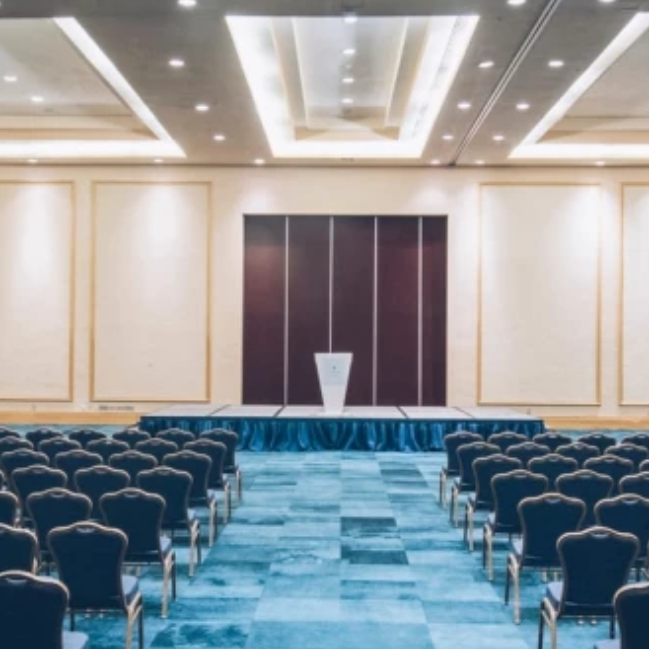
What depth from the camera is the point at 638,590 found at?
12.4 feet

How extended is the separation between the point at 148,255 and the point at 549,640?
42.0ft

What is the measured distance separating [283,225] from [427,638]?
12425mm

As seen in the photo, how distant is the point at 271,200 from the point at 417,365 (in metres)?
4.17

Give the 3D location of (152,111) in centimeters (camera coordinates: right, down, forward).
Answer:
(-250, -309, 1319)

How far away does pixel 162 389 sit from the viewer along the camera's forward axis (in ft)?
55.3

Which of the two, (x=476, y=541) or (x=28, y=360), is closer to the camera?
(x=476, y=541)

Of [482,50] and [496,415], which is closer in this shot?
[482,50]

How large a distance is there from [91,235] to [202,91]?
19.0 ft

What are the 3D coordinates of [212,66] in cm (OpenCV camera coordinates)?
(-135, -308, 1086)

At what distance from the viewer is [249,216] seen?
17067 millimetres

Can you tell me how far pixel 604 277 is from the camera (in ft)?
55.5

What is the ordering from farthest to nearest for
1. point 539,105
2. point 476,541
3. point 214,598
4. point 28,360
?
point 28,360, point 539,105, point 476,541, point 214,598

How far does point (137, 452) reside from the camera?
301 inches

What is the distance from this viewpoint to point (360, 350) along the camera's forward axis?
17163mm

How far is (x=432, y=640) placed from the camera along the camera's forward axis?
209 inches

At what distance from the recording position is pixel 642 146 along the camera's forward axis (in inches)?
645

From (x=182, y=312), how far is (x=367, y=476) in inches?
267

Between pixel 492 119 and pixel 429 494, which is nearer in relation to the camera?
pixel 429 494

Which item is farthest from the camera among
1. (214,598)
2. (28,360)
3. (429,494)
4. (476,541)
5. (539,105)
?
(28,360)

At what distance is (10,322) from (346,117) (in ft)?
23.8

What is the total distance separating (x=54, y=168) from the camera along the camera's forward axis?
55.4 ft

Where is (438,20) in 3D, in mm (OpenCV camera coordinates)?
(1329, -3537, 10657)
